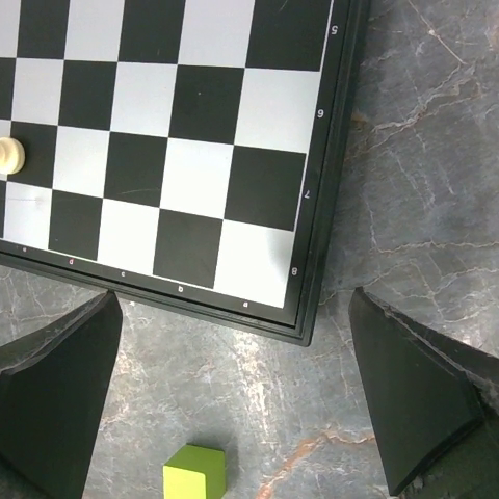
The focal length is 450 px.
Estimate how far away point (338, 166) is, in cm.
19.5
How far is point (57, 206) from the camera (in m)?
0.253
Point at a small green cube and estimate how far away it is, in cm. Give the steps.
Position in the image: (197, 465)
Edges: (163, 471), (225, 471)
Size in pixels = 225 - 163 = 62 px
Physical size ≈ 3.3 cm
Distance from the camera = focal length · physical size / size in pixels = 450 · 3.3 / 62 = 24.0 cm
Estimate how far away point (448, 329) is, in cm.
20.2
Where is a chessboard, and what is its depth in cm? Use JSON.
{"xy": [168, 101], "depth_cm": 22.2}
